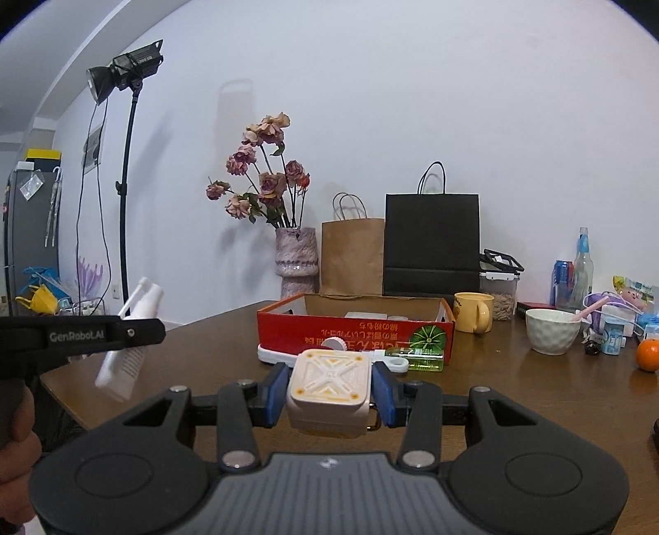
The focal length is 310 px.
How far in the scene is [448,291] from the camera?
2.472 ft

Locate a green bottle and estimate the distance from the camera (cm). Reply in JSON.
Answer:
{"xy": [418, 358], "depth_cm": 43.6}

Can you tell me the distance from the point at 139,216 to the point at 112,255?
1.297 feet

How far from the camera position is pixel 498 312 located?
0.724 metres

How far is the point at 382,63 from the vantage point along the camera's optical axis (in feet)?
2.643

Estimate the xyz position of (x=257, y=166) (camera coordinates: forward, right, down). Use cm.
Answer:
(101.8, -26.5, -47.3)

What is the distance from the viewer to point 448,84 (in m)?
0.744

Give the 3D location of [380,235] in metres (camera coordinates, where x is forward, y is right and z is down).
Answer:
(0.852, 0.141, -0.176)

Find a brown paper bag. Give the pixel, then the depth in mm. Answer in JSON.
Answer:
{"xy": [352, 255], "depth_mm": 890}

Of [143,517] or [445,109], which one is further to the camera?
[445,109]

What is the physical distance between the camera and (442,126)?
0.782 meters

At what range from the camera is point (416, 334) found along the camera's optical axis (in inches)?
17.98

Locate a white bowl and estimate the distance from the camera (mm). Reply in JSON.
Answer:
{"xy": [552, 331], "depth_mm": 434}

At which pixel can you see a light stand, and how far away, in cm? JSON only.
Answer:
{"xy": [124, 165], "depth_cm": 85.8}

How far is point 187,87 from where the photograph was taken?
3.672 feet

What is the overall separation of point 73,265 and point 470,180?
266.4cm

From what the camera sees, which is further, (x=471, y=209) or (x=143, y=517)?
(x=471, y=209)

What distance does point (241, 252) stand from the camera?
1123 mm

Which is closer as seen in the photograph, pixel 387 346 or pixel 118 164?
pixel 387 346

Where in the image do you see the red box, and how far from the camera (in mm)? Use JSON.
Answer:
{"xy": [354, 336], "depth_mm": 485}

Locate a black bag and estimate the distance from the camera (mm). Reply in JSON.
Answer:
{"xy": [431, 243], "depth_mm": 756}

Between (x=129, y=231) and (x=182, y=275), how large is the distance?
530 mm

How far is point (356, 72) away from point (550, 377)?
1042 millimetres
